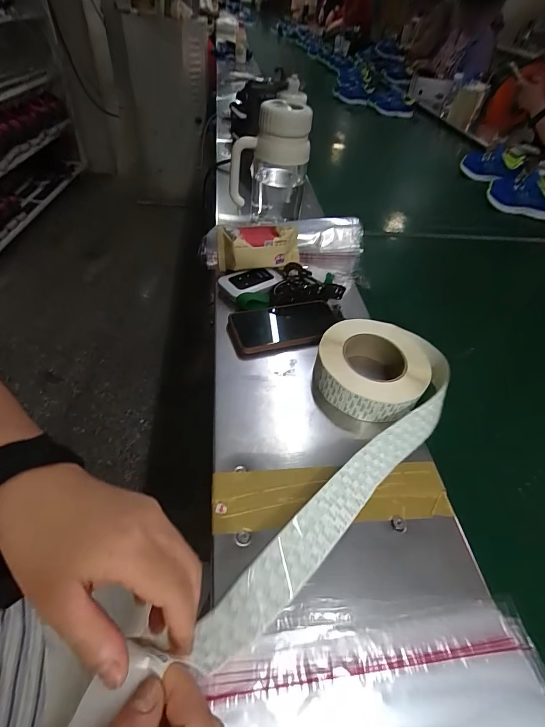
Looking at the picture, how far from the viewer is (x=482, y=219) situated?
109.9 centimetres

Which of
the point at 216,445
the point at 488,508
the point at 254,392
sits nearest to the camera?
the point at 216,445

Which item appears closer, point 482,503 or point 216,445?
point 216,445

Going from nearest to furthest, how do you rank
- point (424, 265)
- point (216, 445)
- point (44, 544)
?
point (44, 544), point (216, 445), point (424, 265)

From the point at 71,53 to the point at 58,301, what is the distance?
4.082 ft

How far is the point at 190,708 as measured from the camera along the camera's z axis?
0.549 feet

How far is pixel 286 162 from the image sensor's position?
0.653 meters

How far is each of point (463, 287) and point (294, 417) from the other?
0.662 m

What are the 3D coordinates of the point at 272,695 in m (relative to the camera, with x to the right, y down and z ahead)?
(0.000, 0.231, 0.248)

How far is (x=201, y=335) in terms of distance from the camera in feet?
5.222

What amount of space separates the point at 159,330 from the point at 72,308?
0.384 m

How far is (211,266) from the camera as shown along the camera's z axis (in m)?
0.610

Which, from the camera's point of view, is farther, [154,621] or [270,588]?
[270,588]

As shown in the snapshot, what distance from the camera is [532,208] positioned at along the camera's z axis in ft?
3.338

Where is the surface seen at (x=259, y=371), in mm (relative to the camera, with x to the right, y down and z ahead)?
(-17, 10, 464)

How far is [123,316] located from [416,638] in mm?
1607

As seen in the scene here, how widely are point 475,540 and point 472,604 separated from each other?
219mm

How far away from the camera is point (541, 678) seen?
27.1cm

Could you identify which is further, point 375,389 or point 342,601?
point 375,389

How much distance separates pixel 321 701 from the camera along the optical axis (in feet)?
0.819

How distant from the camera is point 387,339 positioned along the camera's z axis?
46.9 cm

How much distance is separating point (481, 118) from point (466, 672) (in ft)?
9.041

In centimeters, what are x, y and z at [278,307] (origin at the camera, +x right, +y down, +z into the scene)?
(0.9, -8.5, 53.9)
